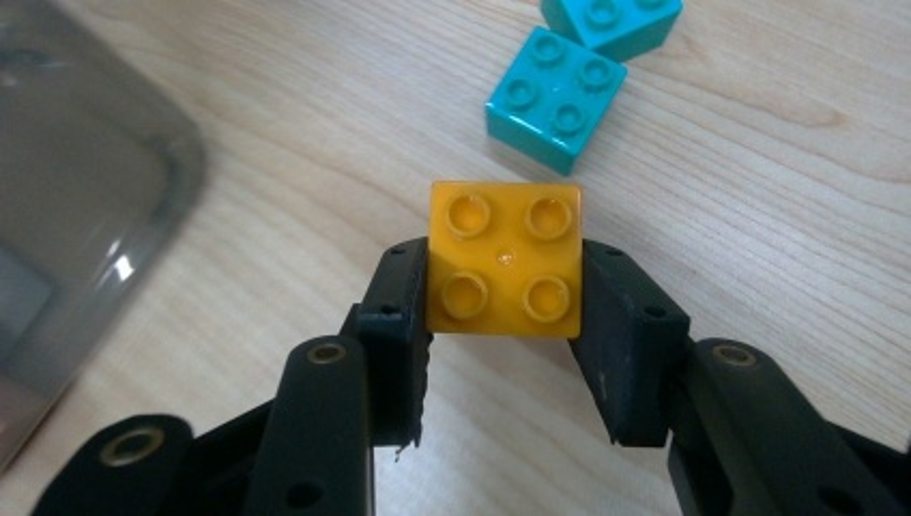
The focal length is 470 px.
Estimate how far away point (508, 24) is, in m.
0.164
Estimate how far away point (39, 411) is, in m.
0.157
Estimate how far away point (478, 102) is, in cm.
16.0
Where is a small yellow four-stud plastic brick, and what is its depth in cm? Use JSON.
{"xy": [503, 267], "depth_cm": 10.0}
